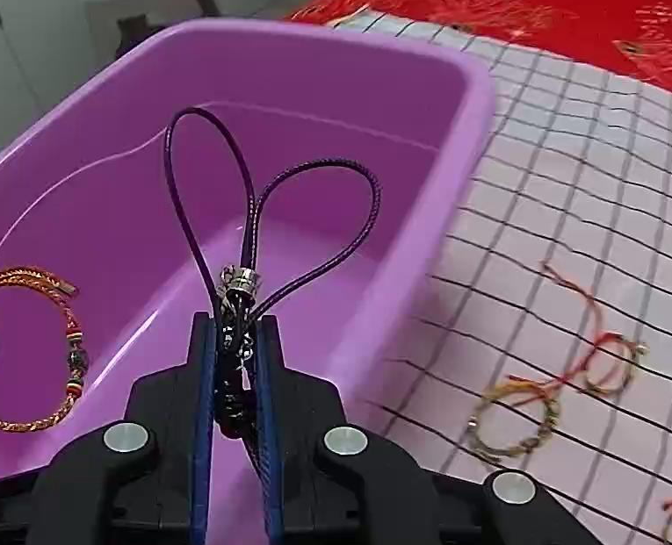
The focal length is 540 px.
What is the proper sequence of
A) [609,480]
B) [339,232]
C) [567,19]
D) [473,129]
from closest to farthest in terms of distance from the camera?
[473,129] < [609,480] < [339,232] < [567,19]

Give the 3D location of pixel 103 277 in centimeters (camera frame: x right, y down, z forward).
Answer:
(-17.1, 0.6, 37.4)

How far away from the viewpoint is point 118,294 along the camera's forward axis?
15.45 inches

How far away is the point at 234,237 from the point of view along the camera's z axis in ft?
1.538

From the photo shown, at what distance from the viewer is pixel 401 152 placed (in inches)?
13.92

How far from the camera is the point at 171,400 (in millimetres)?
89

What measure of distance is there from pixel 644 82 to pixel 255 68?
19.98 inches

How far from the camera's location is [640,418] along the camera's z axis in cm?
33.6

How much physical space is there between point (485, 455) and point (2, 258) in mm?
337

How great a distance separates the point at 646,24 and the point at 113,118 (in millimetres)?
800

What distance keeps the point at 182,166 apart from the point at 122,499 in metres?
0.371

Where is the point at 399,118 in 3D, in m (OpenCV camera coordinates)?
(0.043, -0.098, 0.337)

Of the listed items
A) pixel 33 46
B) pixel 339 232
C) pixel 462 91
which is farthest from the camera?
pixel 33 46

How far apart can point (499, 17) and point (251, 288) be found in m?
0.742

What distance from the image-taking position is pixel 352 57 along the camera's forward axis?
32.3 centimetres

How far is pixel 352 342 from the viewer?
18.2cm

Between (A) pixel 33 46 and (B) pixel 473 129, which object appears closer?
(B) pixel 473 129

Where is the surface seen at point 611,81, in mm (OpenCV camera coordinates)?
(354, -220, 579)

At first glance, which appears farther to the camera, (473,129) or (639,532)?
(639,532)

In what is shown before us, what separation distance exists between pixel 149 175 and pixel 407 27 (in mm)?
478

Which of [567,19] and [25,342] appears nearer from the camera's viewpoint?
[25,342]

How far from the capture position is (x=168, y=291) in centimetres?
43.4

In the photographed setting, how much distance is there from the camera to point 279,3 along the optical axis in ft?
6.542
